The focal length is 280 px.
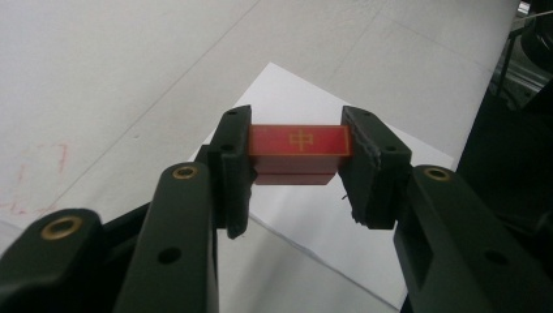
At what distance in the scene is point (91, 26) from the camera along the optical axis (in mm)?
222

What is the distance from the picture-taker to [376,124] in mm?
96

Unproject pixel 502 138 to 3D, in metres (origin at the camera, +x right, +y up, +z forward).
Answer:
(0.164, 0.013, 0.204)

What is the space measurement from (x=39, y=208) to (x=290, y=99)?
170mm

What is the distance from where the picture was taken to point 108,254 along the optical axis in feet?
0.212

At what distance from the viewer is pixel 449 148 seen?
0.199 metres

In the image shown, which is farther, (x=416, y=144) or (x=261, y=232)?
(x=416, y=144)

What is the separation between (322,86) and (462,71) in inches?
4.72

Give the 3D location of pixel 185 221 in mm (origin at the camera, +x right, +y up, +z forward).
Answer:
(-20, -14, 61)

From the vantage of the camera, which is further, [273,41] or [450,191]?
[273,41]

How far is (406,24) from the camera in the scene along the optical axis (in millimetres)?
247

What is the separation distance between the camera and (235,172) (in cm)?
8.0

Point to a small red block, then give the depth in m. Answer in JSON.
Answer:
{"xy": [299, 141], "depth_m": 0.100}

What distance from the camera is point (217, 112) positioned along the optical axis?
0.198 m

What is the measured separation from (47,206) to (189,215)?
0.511 ft

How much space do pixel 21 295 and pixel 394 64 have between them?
24.7cm

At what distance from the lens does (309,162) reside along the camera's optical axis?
0.103 metres

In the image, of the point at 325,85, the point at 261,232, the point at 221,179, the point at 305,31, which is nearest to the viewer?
the point at 221,179
